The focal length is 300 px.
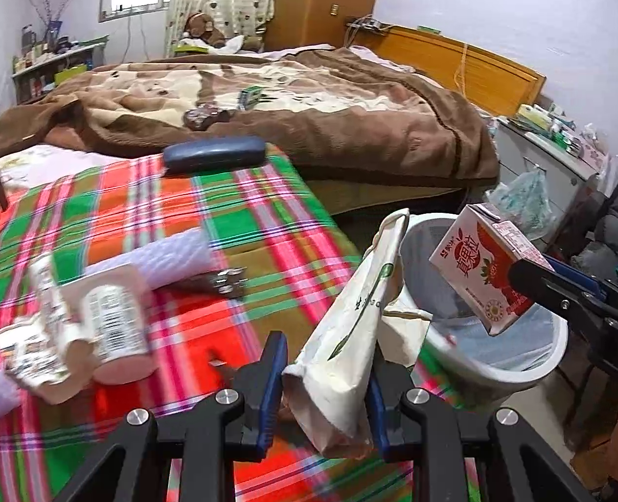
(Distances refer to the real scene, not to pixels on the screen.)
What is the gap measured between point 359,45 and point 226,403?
228.7 cm

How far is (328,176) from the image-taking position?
2.337ft

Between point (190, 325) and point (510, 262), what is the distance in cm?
21.3

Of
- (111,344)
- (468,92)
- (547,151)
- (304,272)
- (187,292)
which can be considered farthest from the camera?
(468,92)

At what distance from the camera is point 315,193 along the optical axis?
28.71 inches

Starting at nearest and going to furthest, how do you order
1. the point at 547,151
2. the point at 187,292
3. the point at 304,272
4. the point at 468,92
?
the point at 187,292, the point at 304,272, the point at 547,151, the point at 468,92

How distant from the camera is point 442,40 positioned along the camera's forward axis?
1.232 m

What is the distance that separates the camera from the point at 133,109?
2.336 feet

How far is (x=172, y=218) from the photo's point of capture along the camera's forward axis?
0.292 metres

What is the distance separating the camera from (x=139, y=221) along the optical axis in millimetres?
281

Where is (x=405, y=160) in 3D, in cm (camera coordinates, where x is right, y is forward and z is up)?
(26.8, 78.4, 25.6)

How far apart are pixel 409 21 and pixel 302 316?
2.067 m

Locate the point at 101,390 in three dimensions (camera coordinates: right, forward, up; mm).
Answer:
(-146, 155, -94)

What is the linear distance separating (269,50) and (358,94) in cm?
161.8

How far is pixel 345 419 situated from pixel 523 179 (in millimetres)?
1041

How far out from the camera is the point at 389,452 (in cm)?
6.0

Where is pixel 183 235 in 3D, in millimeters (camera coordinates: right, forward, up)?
(-96, 215, 12)

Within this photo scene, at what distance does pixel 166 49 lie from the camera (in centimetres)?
180.9

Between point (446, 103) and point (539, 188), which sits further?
point (446, 103)

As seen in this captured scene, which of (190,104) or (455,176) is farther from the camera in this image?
(455,176)

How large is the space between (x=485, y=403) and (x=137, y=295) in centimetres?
30.5

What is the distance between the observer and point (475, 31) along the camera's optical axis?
1.097m

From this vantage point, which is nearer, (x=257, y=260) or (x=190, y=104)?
(x=257, y=260)
